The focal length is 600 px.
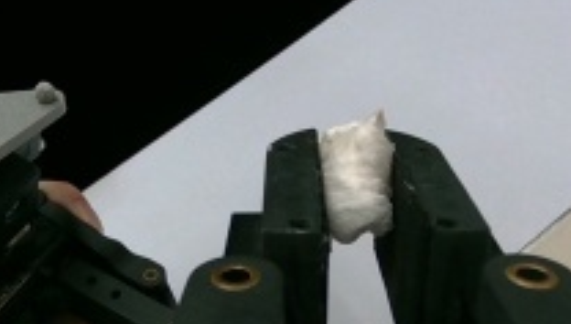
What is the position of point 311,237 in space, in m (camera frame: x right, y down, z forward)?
(0.004, 0.010, 0.078)

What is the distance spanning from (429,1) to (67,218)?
1.069 feet

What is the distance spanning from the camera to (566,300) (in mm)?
67

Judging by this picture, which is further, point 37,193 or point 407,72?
point 407,72

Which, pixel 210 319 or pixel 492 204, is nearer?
pixel 210 319

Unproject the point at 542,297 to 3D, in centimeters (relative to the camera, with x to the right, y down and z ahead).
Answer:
(2.9, 1.6, 6.8)

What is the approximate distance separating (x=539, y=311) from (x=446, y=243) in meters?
0.01

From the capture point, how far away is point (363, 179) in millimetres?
102

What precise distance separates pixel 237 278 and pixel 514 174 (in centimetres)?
21.9

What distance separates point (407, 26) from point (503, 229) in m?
0.22

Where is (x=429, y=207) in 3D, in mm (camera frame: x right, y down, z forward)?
(20, 6, 83)

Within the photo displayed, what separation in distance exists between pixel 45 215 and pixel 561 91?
0.24 m

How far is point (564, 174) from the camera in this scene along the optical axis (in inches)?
9.78

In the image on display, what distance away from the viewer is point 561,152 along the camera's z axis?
259 millimetres

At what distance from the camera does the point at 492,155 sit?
0.922 feet

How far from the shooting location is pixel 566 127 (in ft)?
0.88

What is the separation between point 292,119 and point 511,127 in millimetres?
164

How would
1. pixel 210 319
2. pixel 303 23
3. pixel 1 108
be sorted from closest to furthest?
pixel 210 319, pixel 1 108, pixel 303 23

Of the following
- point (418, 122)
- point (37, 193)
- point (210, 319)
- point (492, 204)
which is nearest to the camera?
point (210, 319)

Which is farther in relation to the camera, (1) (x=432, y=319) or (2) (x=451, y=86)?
(2) (x=451, y=86)

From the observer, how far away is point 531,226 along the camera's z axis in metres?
0.24

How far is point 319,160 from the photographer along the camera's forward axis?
10.8 cm

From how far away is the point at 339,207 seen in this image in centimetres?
9.6
